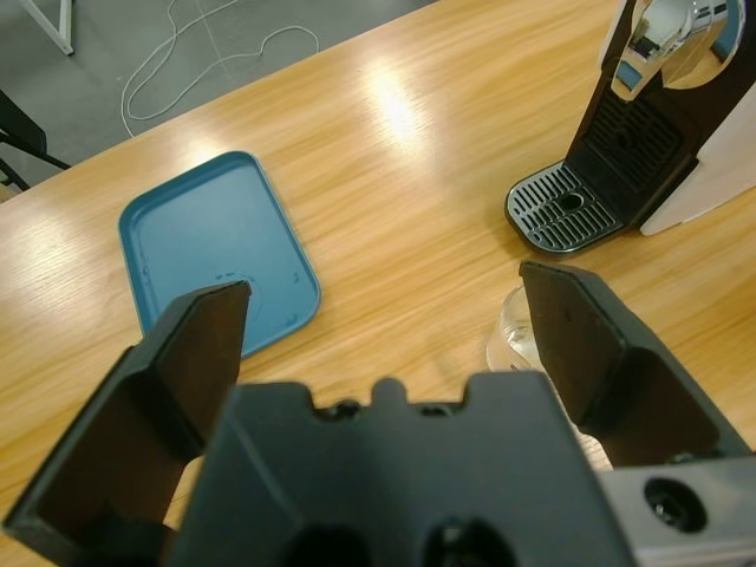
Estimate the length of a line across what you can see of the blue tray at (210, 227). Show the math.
True span ≈ 17.0 cm
Edge pixels: (136, 304), (289, 227)
Span in pixels = √((289 - 136)² + (304 - 227)²) = 171 px
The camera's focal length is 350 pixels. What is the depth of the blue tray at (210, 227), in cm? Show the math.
Distance = focal length · true span / span in pixels = 350 · 17.0 / 171 = 34.8 cm
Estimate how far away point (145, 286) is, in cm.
36.4
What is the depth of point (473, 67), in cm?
41.8
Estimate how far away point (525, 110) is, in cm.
38.6
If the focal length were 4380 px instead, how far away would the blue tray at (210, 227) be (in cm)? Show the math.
Distance = focal length · true span / span in pixels = 4380 · 17.0 / 171 = 435.4 cm
